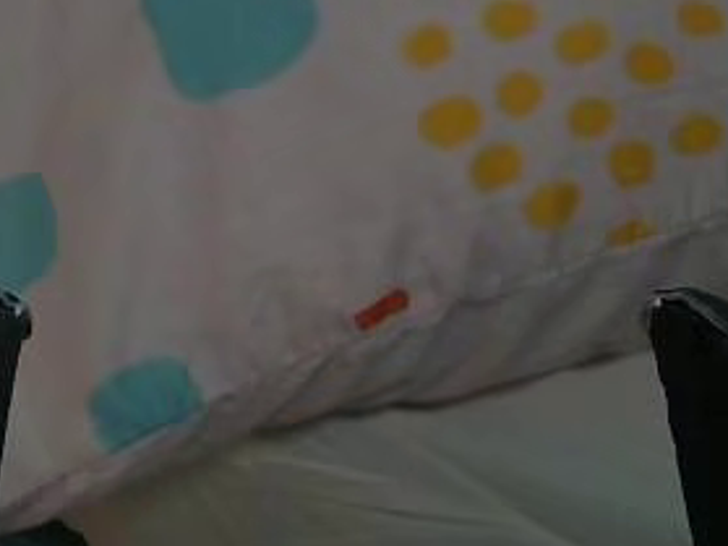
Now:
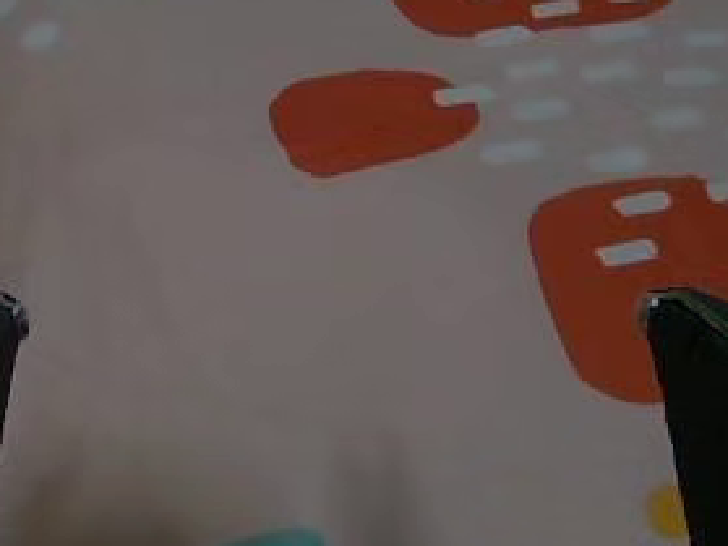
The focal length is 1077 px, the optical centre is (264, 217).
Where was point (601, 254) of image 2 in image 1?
out of view
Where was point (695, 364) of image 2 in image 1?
on the gripper
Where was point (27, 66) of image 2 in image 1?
out of view
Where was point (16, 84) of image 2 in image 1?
out of view
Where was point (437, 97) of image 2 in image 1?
out of view
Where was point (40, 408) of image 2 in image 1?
out of view
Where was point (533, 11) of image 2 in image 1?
out of view
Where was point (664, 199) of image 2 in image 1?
out of view
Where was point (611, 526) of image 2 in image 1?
out of view
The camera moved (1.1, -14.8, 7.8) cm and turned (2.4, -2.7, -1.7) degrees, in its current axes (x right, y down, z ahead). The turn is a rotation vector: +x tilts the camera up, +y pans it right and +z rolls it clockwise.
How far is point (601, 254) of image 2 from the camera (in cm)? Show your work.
In image 1: out of view, so can't triangulate
Depth ≈ 28.2 cm
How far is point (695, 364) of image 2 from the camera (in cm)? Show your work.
In image 1: it moves with the camera, so can't triangulate
Depth ≈ 10.1 cm
